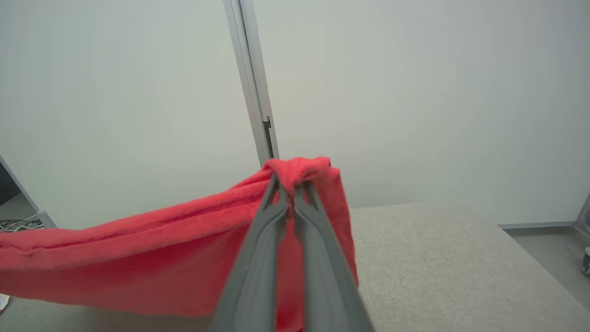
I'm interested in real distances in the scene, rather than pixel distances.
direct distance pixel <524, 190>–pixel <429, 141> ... 35.7 cm.
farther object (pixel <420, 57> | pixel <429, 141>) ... Pixel <429, 141>.
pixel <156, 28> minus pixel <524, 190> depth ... -9.6 cm.
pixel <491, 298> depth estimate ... 26.3 cm.
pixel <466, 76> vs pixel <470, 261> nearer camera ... Pixel <470, 261>.
